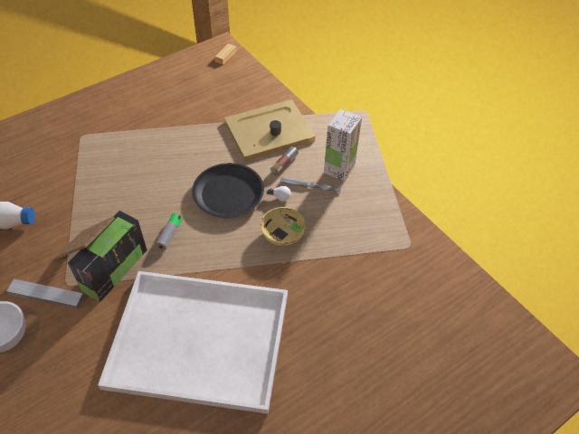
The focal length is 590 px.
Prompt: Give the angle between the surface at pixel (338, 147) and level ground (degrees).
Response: about 90°

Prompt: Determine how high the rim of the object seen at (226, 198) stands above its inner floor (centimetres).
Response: about 1.2 centimetres

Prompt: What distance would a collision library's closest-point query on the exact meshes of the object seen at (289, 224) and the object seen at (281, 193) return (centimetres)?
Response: about 3.4 centimetres

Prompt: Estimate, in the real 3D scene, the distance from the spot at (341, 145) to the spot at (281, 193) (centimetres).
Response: about 14.3 centimetres

